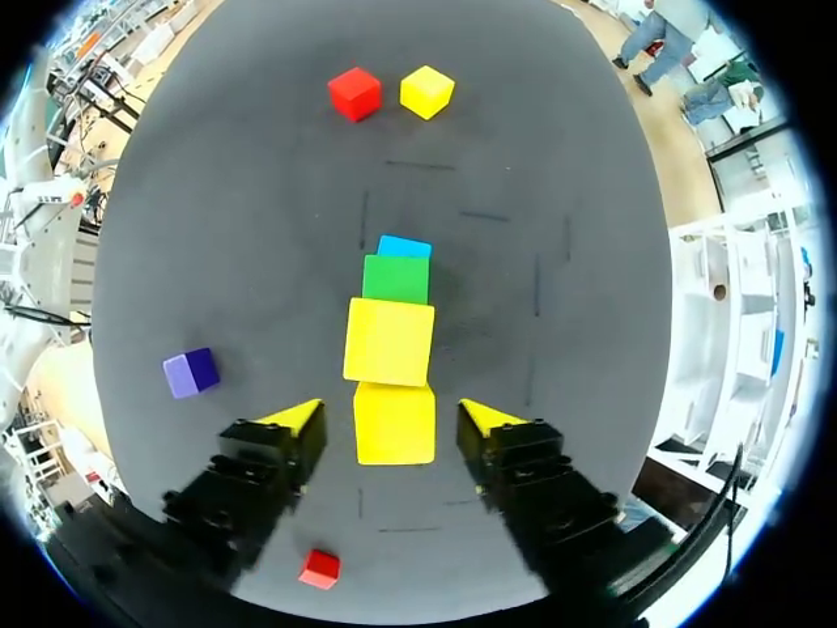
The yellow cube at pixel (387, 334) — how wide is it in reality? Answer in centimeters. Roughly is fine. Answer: About 3 cm.
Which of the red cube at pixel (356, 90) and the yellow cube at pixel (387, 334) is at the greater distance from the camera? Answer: The red cube.
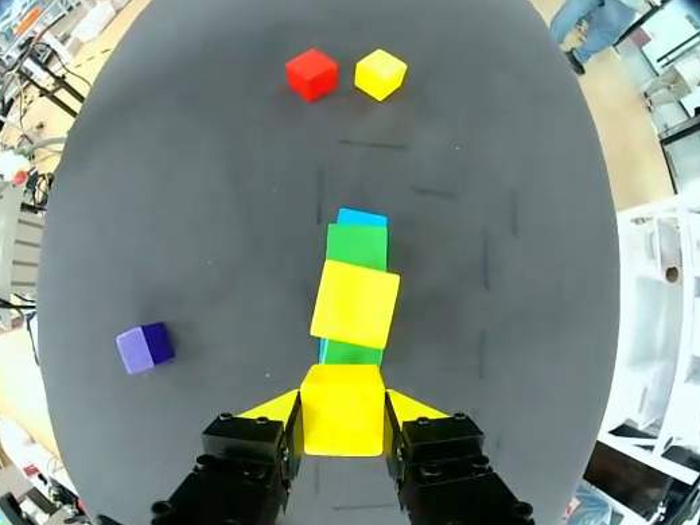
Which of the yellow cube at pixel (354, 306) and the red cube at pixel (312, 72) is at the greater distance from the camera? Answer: The red cube.
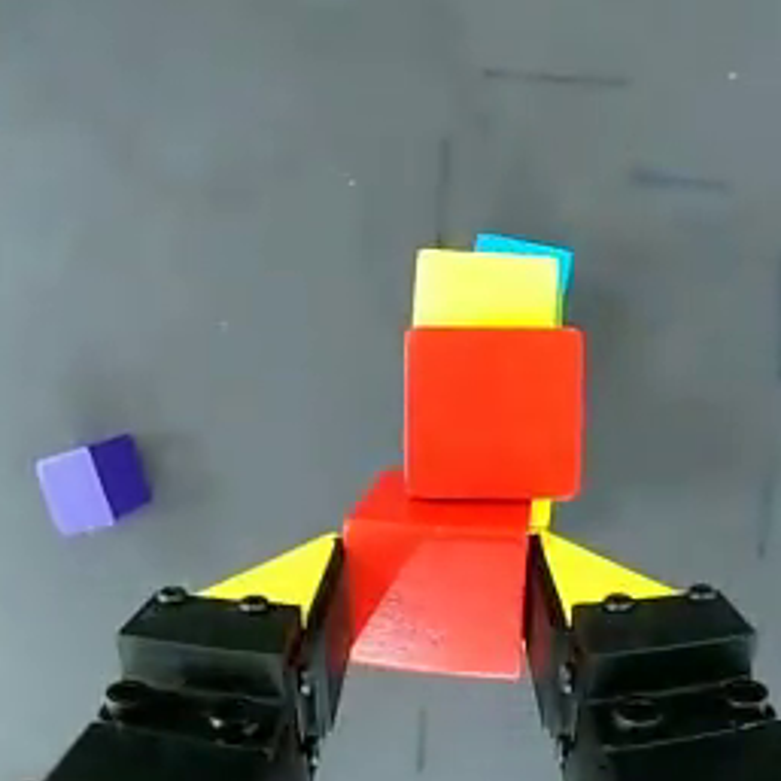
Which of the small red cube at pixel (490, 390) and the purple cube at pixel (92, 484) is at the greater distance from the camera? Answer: The purple cube.
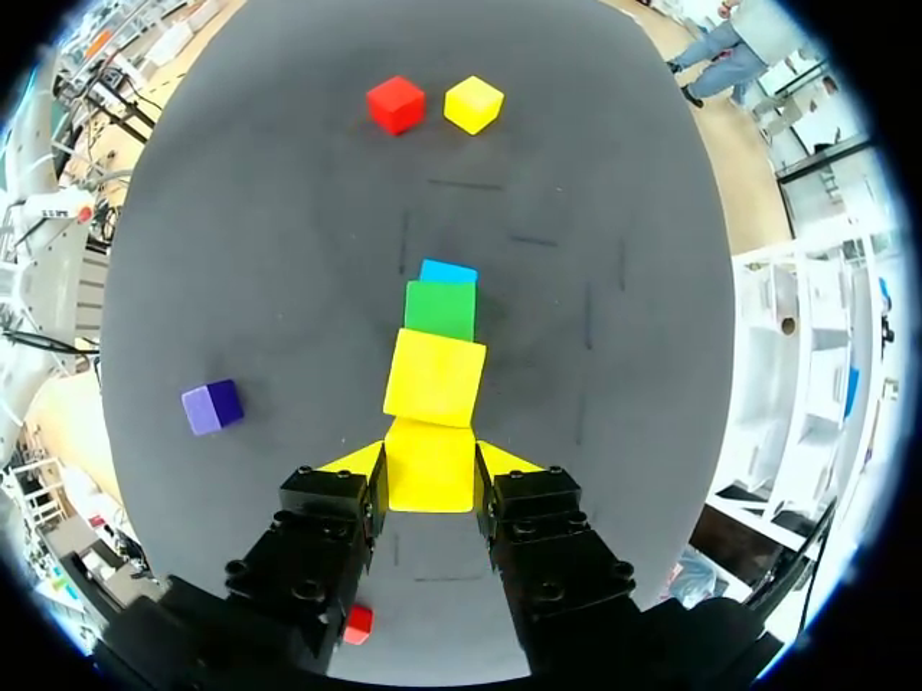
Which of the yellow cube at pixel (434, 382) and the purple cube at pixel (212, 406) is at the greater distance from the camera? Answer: The purple cube.
